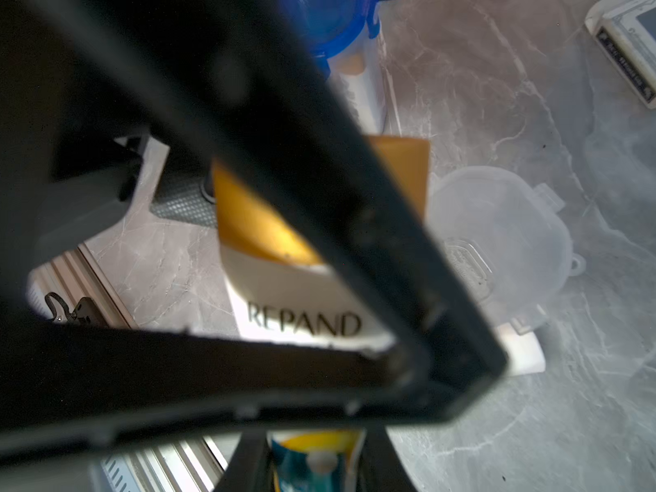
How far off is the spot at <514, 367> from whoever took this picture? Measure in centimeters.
24.6cm
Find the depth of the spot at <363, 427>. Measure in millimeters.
47mm
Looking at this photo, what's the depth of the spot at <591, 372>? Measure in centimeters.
23.4cm
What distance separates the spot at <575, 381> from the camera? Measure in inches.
9.3in
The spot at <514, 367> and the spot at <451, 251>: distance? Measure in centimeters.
10.6cm
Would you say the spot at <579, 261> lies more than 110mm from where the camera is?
yes
